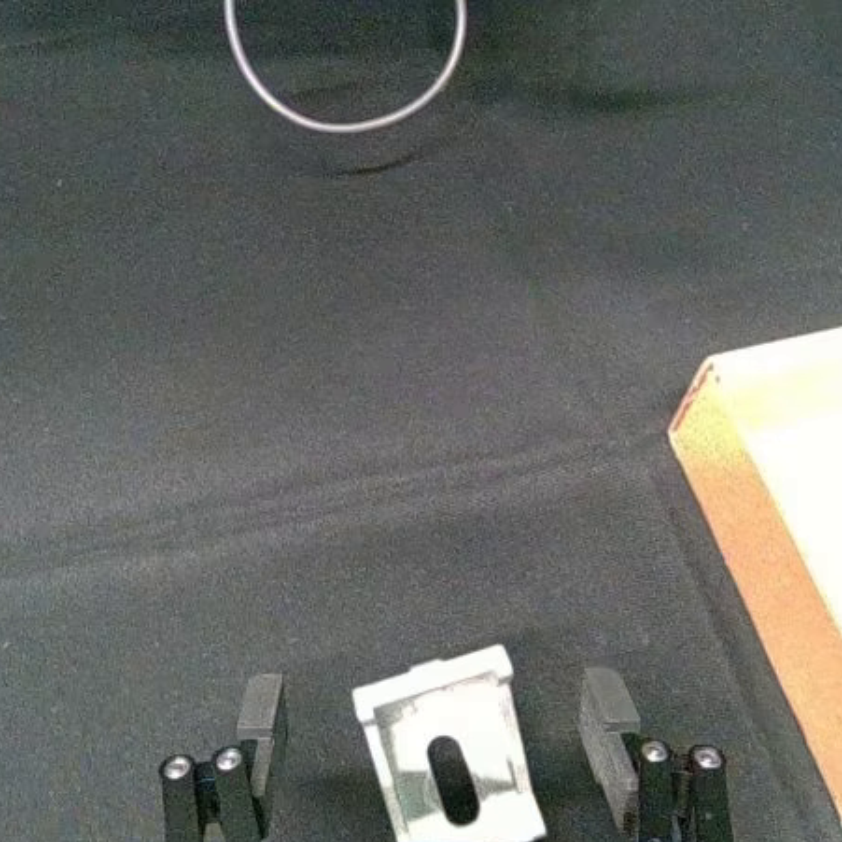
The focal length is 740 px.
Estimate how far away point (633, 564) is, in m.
0.211
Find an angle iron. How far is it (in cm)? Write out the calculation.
Pixel: (449, 764)
Edge pixels: (377, 773), (521, 743)
Apparent size = √((521 − 377)² + (773 − 743)²) = 147 px
Real size ≈ 3.5 cm
Depth = focal length × real size / apparent size = 740 × 3.5 / 147 = 17.6 cm
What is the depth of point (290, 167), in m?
0.296
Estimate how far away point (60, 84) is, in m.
0.327
